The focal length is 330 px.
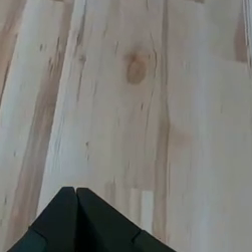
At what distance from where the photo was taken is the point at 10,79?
0.261 m

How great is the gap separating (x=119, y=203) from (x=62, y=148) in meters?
0.061

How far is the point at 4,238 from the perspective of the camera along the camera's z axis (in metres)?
0.210

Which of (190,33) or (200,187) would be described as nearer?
(200,187)

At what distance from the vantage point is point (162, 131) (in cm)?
29.0

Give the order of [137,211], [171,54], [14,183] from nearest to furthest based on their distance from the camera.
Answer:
[14,183], [137,211], [171,54]

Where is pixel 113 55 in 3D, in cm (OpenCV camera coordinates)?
(-1.2, -6.4, 30.6)

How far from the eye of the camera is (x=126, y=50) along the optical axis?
12.31 inches

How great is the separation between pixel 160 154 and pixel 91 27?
134 millimetres

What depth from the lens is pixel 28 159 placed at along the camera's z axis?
0.239 metres

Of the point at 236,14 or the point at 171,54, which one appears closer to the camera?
the point at 171,54

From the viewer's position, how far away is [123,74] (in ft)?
0.986

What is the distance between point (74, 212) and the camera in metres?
0.082

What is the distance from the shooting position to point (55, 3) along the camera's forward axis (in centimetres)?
30.8

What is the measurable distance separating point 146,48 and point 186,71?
0.043 meters

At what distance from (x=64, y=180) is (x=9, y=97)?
8.1cm

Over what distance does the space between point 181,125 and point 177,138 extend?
1.4 cm

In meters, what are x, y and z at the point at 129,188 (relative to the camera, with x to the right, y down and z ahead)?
(0.002, 0.049, 0.258)

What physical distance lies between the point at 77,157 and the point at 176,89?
115 mm

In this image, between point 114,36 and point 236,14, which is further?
point 236,14

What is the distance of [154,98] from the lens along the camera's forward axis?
30.1cm

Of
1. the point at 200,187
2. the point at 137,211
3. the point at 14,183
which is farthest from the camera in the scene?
the point at 200,187

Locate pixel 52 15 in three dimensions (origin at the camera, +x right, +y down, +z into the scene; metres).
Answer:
(-0.068, -0.102, 0.301)
